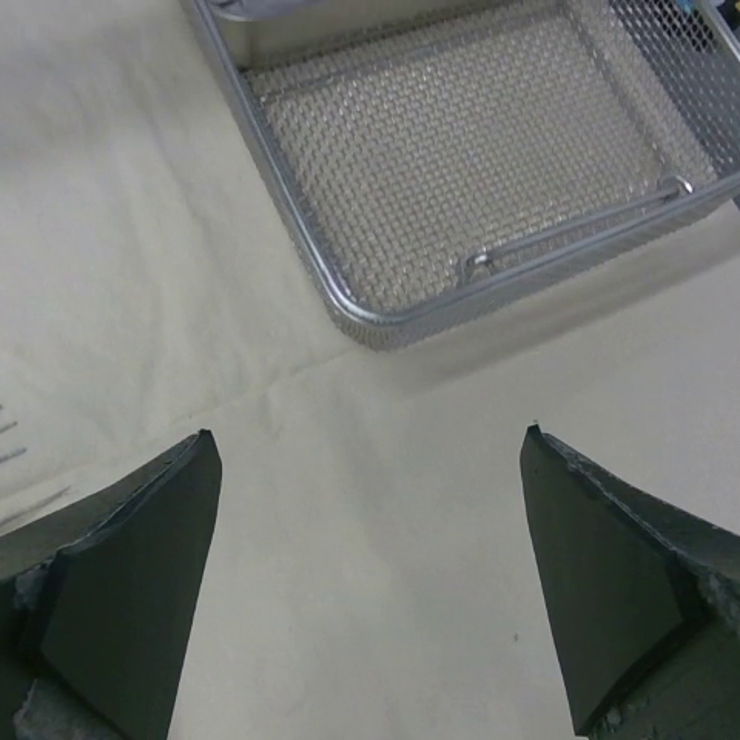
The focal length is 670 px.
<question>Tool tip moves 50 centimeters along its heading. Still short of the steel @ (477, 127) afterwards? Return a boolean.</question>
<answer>False</answer>
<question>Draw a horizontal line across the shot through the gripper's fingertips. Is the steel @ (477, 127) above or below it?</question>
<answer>Above</answer>
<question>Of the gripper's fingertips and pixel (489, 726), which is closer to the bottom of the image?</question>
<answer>Pixel (489, 726)</answer>
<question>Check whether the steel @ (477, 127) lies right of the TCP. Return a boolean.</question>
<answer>True</answer>
